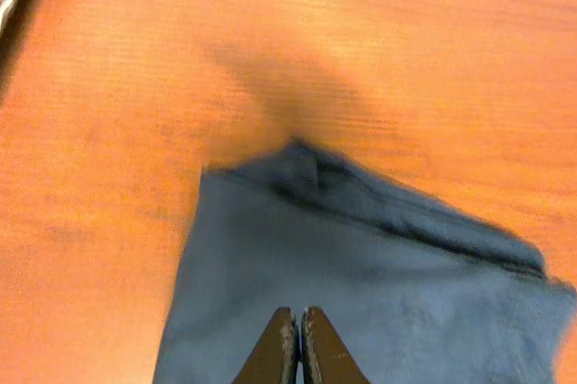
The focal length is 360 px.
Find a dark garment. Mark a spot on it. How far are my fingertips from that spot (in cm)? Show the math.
Where the fingertips would meet: pixel (296, 325), depth: about 9.5 cm
Dark garment: pixel (315, 236), depth: about 25.7 cm
Ahead = object depth - fingertip depth = 25.7 - 9.5 = 16.2 cm
Right of the fingertips: about 1.2 cm
Down from the fingertips: about -0.7 cm
Straight-line distance = sqrt(ahead^2 + right^2 + down^2) = sqrt(16.2^2 + 1.2^2 + (-0.7)^2) = 16.3 cm
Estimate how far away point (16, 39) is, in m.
0.27
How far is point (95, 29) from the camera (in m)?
0.28
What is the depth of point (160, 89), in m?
0.28
